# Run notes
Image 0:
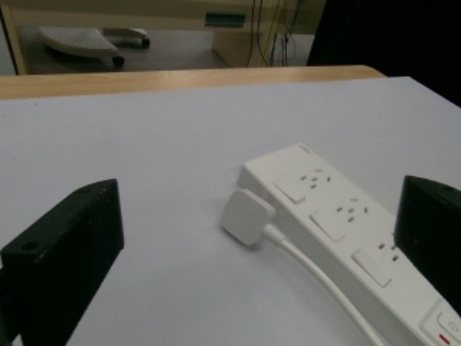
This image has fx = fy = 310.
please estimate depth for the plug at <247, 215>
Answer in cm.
About 24.5 centimeters from the camera.

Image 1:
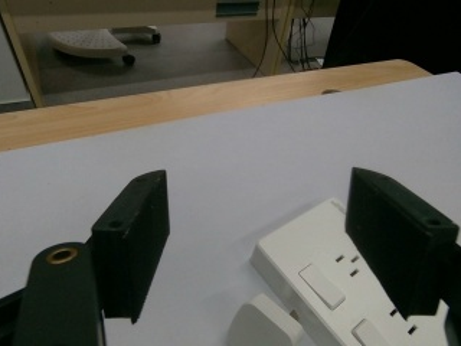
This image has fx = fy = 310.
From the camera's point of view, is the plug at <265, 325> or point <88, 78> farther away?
It would be point <88, 78>.

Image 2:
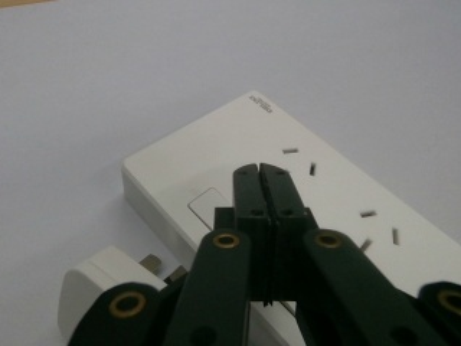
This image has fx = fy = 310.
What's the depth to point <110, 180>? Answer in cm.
Close to 15.1 centimeters.

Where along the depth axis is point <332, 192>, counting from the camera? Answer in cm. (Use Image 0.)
The depth is 28.8 centimeters.

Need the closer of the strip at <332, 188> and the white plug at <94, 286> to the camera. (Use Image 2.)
I'd say the white plug.

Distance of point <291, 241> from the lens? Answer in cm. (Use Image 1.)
Estimated at 22.2 centimeters.

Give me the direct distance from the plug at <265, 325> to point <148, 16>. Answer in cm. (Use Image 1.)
Approximately 137.5 centimeters.

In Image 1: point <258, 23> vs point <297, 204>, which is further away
Point <258, 23>, by depth.

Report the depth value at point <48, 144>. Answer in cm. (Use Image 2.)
That's 15.7 centimeters.

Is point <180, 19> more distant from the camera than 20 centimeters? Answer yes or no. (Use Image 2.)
yes

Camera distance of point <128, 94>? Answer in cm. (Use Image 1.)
Somewhere near 147.5 centimeters.

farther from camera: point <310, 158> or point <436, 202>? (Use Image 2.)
Point <436, 202>, I'd say.

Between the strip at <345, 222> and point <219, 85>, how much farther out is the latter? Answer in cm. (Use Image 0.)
Roughly 23.6 centimeters farther from the camera.

